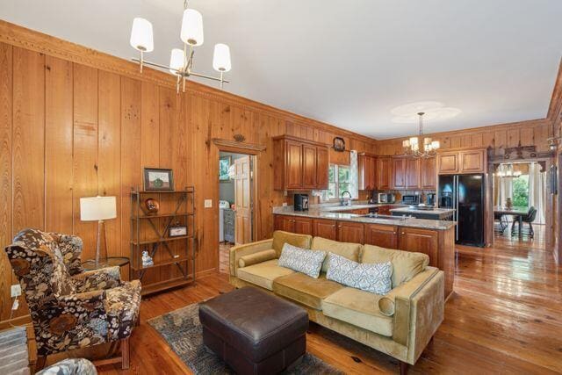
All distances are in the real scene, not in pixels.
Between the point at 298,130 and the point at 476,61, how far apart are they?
3263mm

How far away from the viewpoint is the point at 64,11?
7.77 feet

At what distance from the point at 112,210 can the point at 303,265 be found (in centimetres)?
222

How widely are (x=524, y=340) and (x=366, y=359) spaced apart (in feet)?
5.34

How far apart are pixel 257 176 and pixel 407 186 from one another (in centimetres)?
488

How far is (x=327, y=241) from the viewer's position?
323 cm

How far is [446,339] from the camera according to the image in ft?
8.22

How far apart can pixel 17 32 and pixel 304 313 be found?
3871 millimetres

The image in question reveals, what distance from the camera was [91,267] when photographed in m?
2.79

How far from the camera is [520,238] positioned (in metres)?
6.98

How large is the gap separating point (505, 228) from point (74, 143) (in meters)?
11.5

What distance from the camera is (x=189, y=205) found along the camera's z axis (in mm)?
3949

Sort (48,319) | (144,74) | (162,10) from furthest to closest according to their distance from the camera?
(144,74)
(162,10)
(48,319)

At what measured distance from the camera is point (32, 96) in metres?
2.74

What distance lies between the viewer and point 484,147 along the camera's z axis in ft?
20.1

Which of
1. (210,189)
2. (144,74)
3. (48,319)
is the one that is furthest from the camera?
(210,189)

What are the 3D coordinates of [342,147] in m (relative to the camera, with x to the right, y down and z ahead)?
(1.61, -1.04, 6.86)

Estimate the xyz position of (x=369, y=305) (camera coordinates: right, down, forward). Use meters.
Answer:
(0.75, 0.99, 2.20)

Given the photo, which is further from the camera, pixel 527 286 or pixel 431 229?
pixel 527 286

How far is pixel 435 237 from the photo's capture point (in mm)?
3135

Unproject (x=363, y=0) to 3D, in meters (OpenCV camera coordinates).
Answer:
(0.69, -1.57, 2.19)

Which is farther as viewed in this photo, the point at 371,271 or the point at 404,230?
the point at 404,230

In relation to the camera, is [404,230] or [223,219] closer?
[404,230]
